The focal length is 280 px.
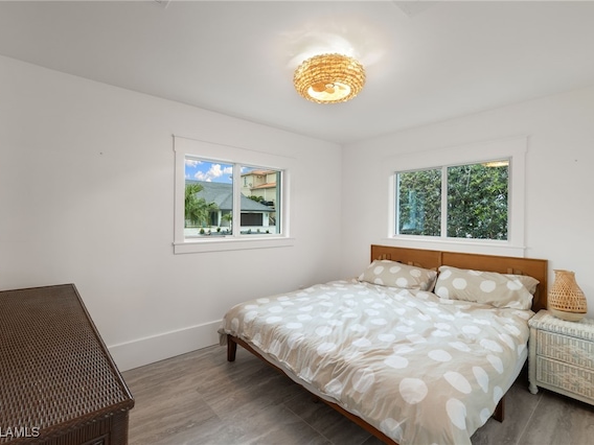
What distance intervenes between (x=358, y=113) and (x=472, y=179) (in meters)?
1.49

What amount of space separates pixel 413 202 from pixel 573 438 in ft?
8.31

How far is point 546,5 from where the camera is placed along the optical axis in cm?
146

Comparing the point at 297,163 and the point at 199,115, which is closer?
the point at 199,115

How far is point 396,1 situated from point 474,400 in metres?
2.03

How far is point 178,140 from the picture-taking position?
9.26 ft

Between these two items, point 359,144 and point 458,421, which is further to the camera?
point 359,144

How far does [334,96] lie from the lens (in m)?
2.12

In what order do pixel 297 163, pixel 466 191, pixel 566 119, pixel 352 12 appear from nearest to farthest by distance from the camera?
pixel 352 12, pixel 566 119, pixel 466 191, pixel 297 163

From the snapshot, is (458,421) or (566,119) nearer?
(458,421)

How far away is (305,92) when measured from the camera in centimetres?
208

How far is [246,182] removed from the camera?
3513 millimetres

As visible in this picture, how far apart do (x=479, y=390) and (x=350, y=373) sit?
640mm

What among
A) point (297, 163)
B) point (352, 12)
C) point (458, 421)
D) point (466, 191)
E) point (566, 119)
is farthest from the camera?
point (297, 163)

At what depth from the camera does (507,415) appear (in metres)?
1.92

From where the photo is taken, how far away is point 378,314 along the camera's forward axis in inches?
91.7

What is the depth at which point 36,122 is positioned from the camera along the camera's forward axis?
85.9 inches

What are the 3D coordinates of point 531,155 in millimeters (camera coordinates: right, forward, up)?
(2245, 2652, 643)

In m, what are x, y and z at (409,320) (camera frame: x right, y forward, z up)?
(0.90, 2.23, -0.78)

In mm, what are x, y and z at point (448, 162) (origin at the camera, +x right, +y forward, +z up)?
(1741, 3213, 691)

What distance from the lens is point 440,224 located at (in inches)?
133

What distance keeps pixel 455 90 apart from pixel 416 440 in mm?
2596

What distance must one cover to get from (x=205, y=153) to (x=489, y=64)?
260 centimetres
